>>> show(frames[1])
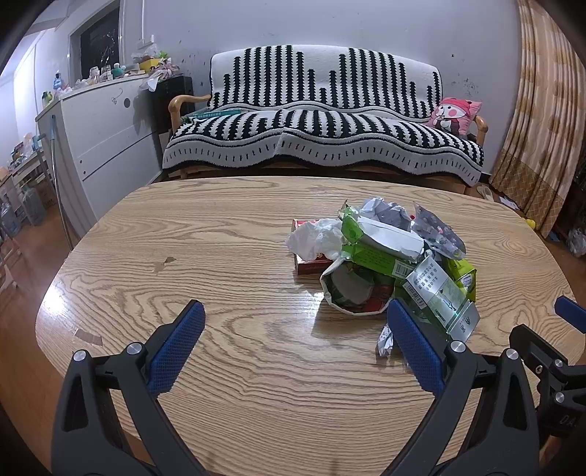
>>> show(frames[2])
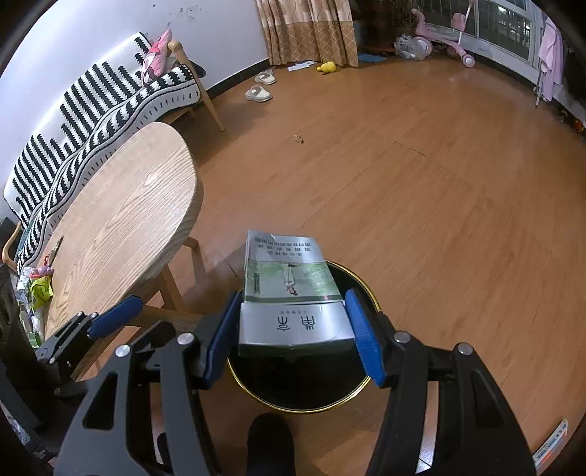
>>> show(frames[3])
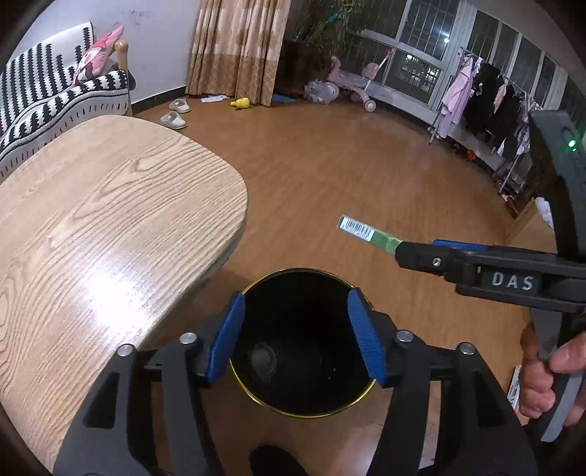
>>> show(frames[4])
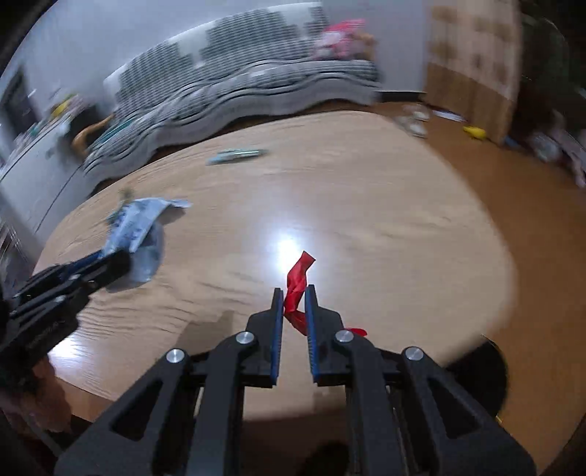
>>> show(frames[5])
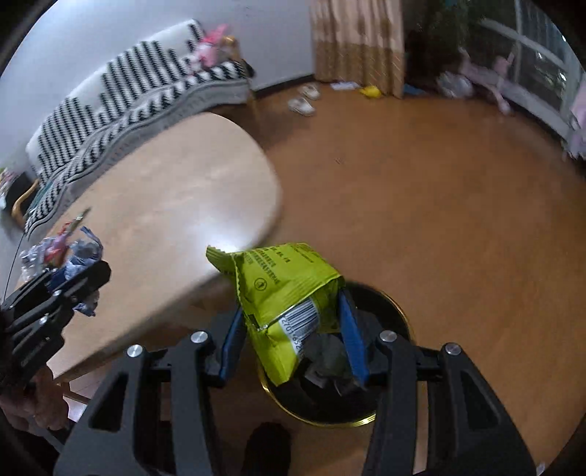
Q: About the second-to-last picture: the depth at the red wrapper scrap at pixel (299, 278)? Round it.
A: 12 cm
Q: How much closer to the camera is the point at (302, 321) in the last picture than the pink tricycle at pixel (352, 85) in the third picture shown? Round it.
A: 201 cm
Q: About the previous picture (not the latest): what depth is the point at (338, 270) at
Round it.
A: 21 cm
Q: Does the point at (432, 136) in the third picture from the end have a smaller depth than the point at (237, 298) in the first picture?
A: no
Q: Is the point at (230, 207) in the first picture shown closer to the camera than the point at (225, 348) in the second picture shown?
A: no
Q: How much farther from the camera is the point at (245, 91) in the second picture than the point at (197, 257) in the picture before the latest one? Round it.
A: 120 cm
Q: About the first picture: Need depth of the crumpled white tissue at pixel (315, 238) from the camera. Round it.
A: 26 cm
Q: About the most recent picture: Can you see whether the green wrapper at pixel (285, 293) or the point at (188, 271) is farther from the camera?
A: the point at (188, 271)
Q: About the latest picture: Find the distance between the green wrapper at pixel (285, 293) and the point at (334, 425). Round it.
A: 28 cm
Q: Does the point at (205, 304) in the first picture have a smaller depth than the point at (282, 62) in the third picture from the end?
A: yes
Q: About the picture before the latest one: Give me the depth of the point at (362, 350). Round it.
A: 7 cm
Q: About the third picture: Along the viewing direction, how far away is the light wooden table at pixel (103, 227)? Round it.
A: 14 cm
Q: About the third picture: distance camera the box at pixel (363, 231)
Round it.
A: 18 cm
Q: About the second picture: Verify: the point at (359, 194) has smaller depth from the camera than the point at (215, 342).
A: no
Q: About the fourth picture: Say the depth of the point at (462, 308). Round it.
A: 16 cm
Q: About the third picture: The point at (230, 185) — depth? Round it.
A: 20 cm
